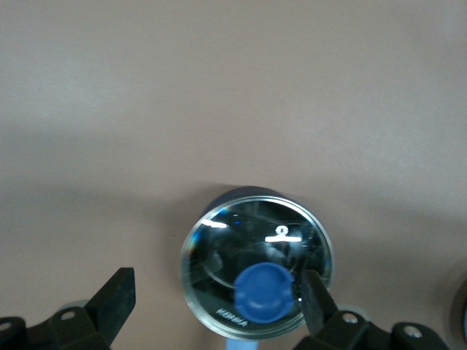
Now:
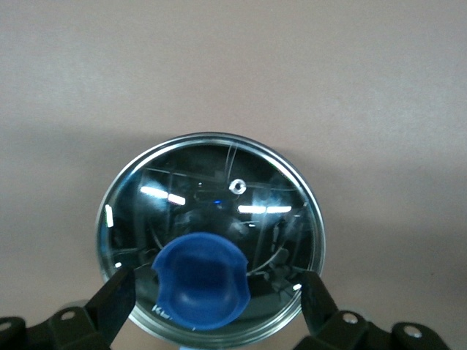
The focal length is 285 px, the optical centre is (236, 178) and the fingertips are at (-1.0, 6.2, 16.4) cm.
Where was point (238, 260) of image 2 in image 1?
[287, 279]
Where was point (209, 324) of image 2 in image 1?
[268, 319]
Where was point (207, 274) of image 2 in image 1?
[267, 288]
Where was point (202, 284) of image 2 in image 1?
[263, 294]
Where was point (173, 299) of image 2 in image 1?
[245, 304]
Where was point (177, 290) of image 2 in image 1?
[248, 298]
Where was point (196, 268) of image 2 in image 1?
[261, 284]
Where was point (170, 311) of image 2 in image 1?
[245, 311]
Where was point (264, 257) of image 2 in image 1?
[298, 275]
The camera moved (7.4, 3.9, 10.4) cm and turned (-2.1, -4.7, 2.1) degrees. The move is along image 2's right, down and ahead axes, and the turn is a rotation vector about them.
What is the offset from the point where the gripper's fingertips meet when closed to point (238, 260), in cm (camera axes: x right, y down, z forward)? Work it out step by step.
Same point in image 1: (287, 279)
Lens distortion: small
With the camera's turn undone = (287, 279) rotated by (2.1, 4.7, -2.1) degrees = (314, 267)
Disparity in x = 314 − 238 = 76 px
Pixels from centre = 314 − 236 = 78 px
Depth = (focal length × move right − pixels from centre × move ahead) / disparity = (285 × 7.4 − 78 × 10.4) / 76 = (2109 − 811.2) / 76 = 1297.8 / 76 = 17.1 cm
Right of the camera = (x − centre x) × depth / focal length = (238 − 236) × 17.1 / 285 = 0.1 cm
Down from the camera = (y − centre y) × depth / focal length = (260 − 178) × 17.1 / 285 = 4.9 cm
Offset = (right, down, depth) − fingertips = (0.1, 4.9, 17.1) − (-1.0, 6.2, 16.4) = (1.1, -1.3, 0.7) cm
Would closing now pinch that exact spot? maybe
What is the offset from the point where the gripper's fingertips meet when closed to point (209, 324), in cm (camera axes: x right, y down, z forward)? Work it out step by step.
Same point in image 1: (268, 319)
Lens distortion: small
With the camera's turn undone = (268, 319) rotated by (2.1, 4.7, -2.1) degrees = (296, 306)
Disparity in x = 296 − 209 = 87 px
Pixels from centre = 296 − 236 = 60 px
Depth = (focal length × move right − pixels from centre × move ahead) / disparity = (285 × 7.4 − 60 × 10.4) / 87 = (2109 − 624) / 87 = 1485 / 87 = 17.1 cm
Right of the camera = (x − centre x) × depth / focal length = (209 − 236) × 17.1 / 285 = -1.6 cm
Down from the camera = (y − centre y) × depth / focal length = (324 − 178) × 17.1 / 285 = 8.8 cm
Offset = (right, down, depth) − fingertips = (-1.6, 8.8, 17.1) − (-1.0, 6.2, 16.4) = (-0.6, 2.6, 0.7) cm
Would closing now pinch that exact spot? no
